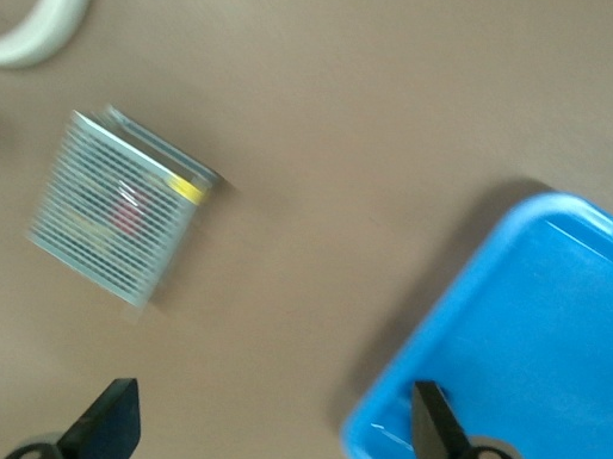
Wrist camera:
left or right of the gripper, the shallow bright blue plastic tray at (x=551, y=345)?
Right, judging by the image.
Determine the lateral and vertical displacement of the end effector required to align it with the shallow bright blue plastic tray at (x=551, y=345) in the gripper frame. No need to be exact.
It's 0.20 m right and 0.04 m down in the gripper's frame.
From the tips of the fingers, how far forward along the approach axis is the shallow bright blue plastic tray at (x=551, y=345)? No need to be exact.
Approx. 0.18 m.
